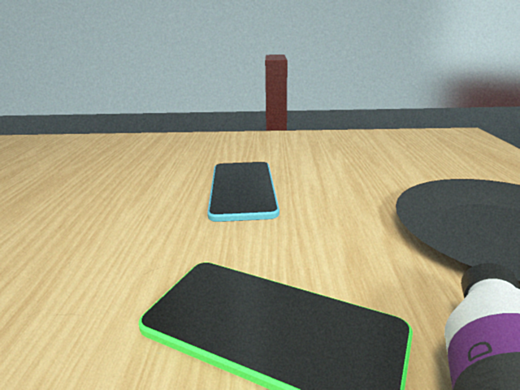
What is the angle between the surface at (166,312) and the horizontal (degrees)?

0°

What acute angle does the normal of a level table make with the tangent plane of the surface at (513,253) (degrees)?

90°

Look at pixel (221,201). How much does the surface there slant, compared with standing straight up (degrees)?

90°

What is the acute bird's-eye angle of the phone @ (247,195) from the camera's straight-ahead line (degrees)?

3°

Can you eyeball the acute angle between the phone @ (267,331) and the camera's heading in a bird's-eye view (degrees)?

63°

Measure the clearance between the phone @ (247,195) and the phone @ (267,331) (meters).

0.075 m

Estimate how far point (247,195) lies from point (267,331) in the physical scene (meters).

0.194 m

